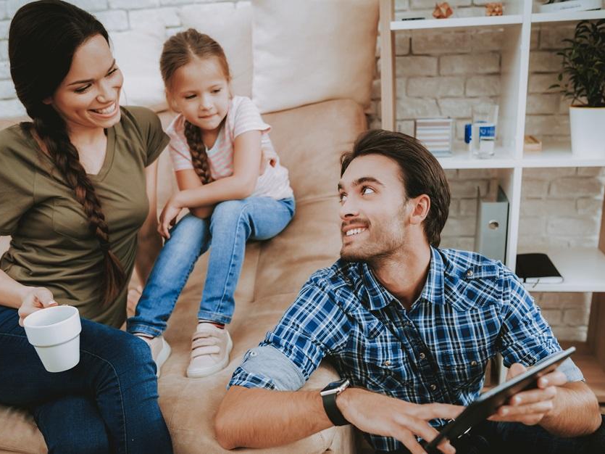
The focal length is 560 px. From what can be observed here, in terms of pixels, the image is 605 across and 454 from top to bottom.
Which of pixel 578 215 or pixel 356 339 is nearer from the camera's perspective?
pixel 356 339

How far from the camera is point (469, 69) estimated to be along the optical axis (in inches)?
81.6

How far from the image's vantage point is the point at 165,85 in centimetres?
166

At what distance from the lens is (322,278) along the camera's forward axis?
1.25 metres

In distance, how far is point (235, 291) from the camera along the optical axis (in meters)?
1.75

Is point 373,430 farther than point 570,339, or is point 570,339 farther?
point 570,339

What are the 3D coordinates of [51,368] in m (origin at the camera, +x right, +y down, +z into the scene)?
(-0.49, 0.28, 1.10)

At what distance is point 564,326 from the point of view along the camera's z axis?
228 centimetres

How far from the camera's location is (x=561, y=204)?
215 cm

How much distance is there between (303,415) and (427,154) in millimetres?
625

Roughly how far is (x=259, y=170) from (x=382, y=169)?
0.56 meters

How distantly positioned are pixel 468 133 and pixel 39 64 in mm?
1291

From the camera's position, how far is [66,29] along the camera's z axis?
1.26 metres

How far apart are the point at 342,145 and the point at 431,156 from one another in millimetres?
712

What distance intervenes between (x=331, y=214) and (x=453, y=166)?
41 centimetres

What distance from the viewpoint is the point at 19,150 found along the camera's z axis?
1311 mm

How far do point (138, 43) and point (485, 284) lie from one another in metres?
1.62

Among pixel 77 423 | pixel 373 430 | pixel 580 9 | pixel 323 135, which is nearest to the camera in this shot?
pixel 373 430

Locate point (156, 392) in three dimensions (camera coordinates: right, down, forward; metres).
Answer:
(-0.32, 0.36, 1.23)

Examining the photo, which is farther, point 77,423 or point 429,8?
point 429,8

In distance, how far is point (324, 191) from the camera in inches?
75.4

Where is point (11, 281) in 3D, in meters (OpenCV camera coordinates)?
(-0.67, 0.12, 1.30)

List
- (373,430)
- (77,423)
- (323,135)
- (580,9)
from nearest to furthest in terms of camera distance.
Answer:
(373,430), (77,423), (580,9), (323,135)
